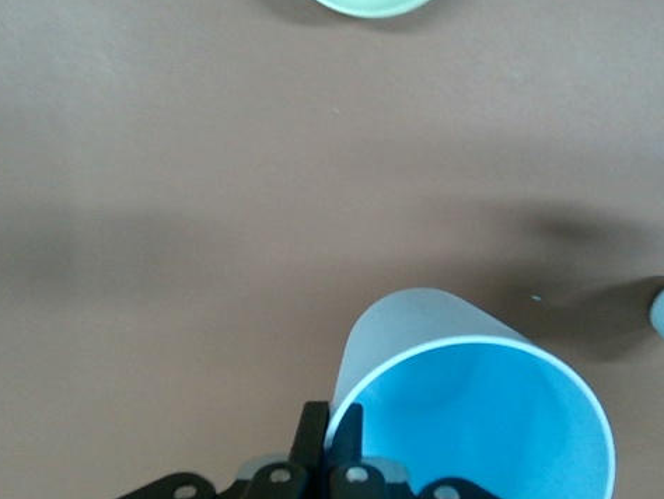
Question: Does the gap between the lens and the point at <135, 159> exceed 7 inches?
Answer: yes

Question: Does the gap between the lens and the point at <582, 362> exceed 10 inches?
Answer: yes

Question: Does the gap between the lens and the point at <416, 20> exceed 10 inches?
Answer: yes

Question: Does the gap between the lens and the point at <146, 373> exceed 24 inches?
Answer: no

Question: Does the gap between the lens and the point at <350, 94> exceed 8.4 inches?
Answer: yes

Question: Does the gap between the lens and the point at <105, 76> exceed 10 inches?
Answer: yes

